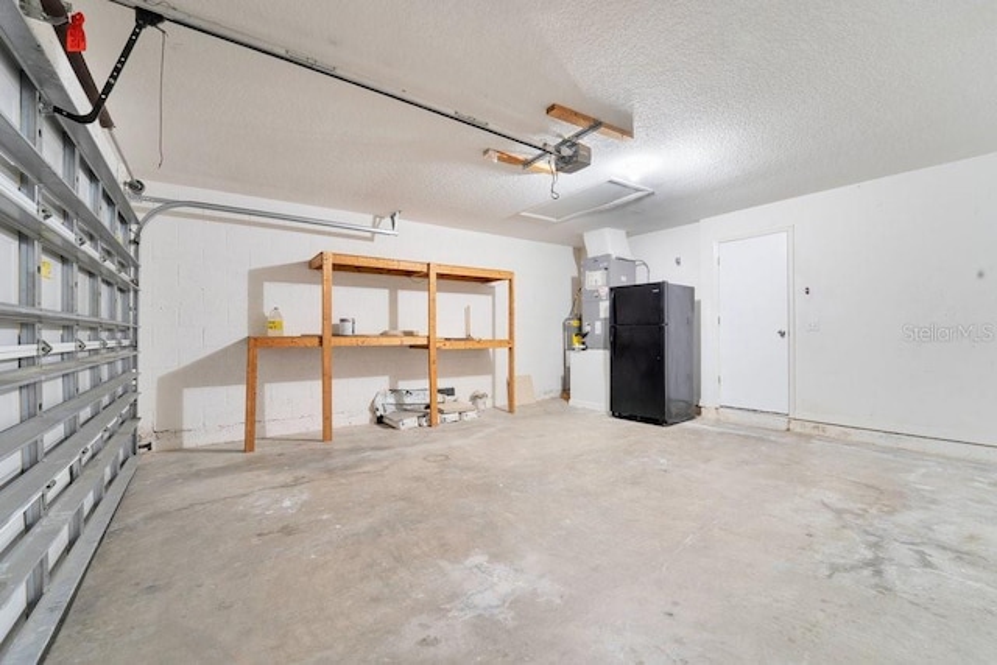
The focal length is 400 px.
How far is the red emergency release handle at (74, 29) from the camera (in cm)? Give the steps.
Edges: (75, 11), (77, 53)
Physical size ≈ 14.7 cm
Size in pixels = √((77 − 75)² + (53 − 11)²) = 42 px
Depth = focal length × physical size ÷ size in pixels = 400 × 14.7 ÷ 42 = 140.0 cm
